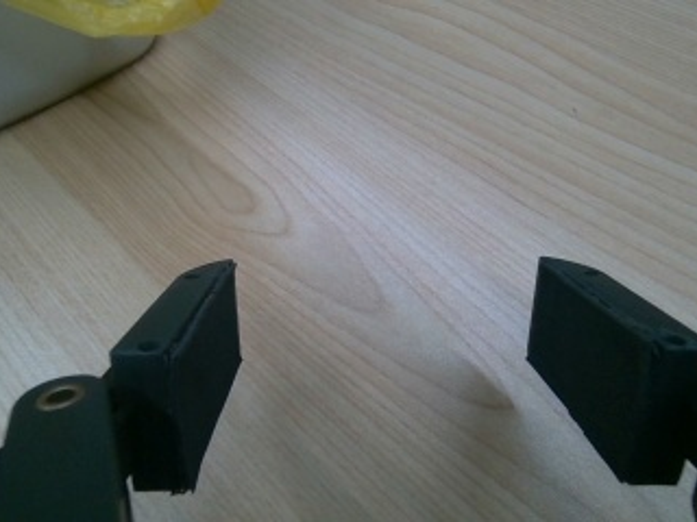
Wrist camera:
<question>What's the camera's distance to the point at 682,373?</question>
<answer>0.065 metres.</answer>
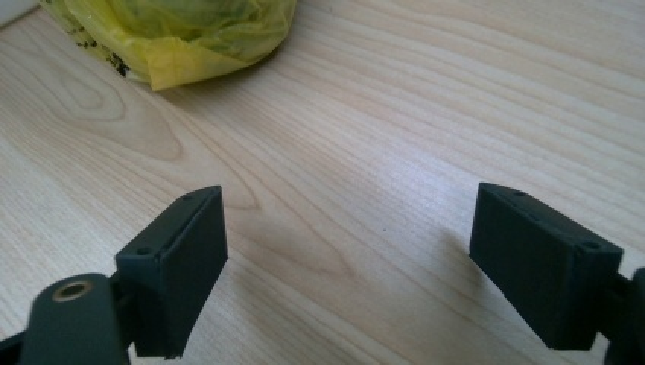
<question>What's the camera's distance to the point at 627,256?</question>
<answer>0.103 metres.</answer>
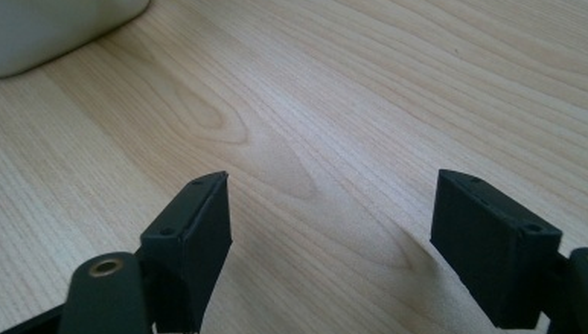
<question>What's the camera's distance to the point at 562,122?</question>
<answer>0.134 metres.</answer>
